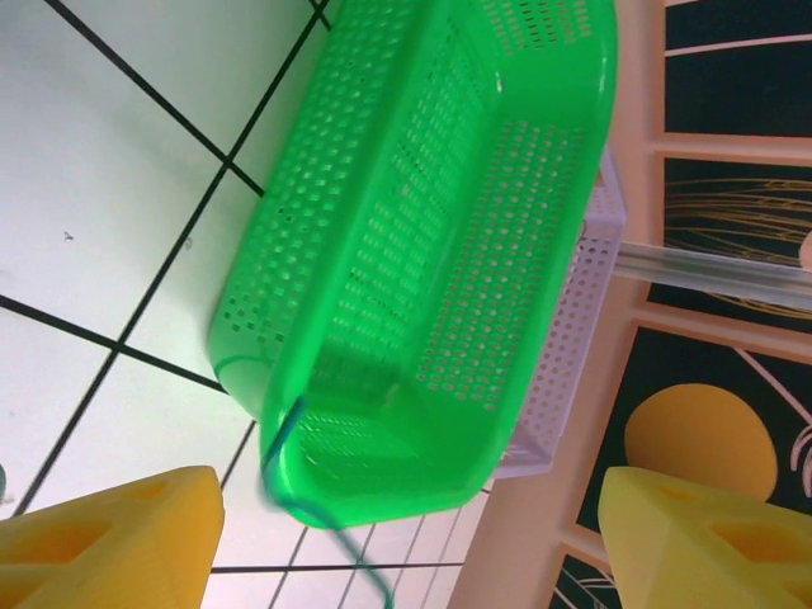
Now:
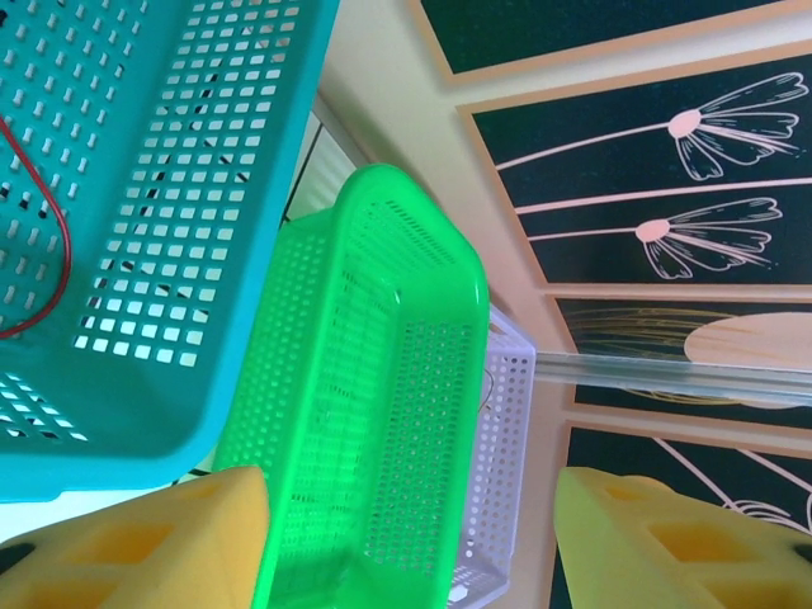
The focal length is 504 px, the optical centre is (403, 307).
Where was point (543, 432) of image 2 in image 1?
[605, 327]
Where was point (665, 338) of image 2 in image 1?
[783, 229]
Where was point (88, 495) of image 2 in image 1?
[103, 131]
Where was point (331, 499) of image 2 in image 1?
[391, 299]
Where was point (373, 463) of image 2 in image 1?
[441, 278]
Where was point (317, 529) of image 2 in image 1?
[371, 328]
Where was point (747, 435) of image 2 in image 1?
out of view
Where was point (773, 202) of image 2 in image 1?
out of view
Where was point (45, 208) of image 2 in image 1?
out of view
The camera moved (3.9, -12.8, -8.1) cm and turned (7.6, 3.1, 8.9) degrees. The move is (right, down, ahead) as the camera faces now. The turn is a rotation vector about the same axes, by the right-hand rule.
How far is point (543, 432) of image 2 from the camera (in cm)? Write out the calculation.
In image 1: (605, 327)
Lens distortion: small
With the camera's turn undone = (605, 327) rotated by (-7.6, -3.1, -8.9) degrees = (582, 364)
Parallax in y = 364 - 432 = -68 px
Pixels from centre = 364 - 307 = 57 px
Depth = (focal length × move down - pixels from centre × move ahead) / parallax = (504 × (-12.8) - 57 × (-8.1)) / (-68) = (-6451.2 - (-461.7)) / (-68) = -5989.5 / (-68) = 88.1 cm
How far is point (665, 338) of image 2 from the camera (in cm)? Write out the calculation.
In image 1: (783, 229)
Lens distortion: small
With the camera's turn undone = (783, 229) rotated by (-7.6, -3.1, -8.9) degrees = (725, 245)
Parallax in y = 245 - 338 = -93 px
Pixels from centre = 245 - 307 = -62 px
Depth = (focal length × move down - pixels from centre × move ahead) / parallax = (504 × (-12.8) - (-62) × (-8.1)) / (-93) = (-6451.2 - 502.2) / (-93) = -6953.4 / (-93) = 74.8 cm
